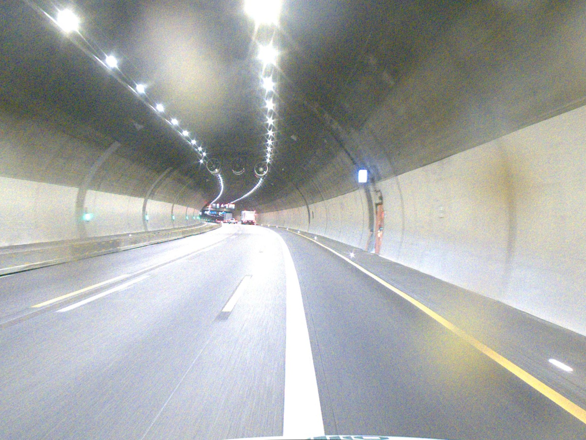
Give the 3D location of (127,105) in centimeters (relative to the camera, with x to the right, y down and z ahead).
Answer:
(-872, -576, 3137)

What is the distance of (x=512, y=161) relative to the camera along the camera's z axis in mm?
10774

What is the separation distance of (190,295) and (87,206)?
2944 centimetres

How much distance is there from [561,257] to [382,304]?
331cm

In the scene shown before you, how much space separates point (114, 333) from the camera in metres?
8.04

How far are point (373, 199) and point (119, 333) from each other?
67.1ft

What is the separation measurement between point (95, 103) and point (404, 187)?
16.3 metres

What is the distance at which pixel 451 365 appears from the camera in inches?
255

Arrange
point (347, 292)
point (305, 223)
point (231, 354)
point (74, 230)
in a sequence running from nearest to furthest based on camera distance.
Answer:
point (231, 354)
point (347, 292)
point (74, 230)
point (305, 223)

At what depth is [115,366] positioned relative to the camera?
6.20 metres

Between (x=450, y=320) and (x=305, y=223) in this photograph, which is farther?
(x=305, y=223)

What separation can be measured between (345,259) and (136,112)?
53.7 feet

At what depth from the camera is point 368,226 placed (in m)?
29.6

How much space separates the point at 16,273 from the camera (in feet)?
52.4

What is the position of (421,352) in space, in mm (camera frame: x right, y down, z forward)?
(1528, 1512, 7028)

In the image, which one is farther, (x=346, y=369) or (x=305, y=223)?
(x=305, y=223)

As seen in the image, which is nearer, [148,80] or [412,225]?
[412,225]

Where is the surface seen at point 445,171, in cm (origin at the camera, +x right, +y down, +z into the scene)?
(396, -119, 1522)

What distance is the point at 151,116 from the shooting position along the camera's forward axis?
35.8m

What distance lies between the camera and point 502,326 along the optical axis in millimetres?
8583

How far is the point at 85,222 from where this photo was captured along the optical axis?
38.4 metres

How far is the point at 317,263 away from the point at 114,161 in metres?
22.8

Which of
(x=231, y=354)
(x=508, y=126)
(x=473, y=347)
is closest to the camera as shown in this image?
(x=231, y=354)
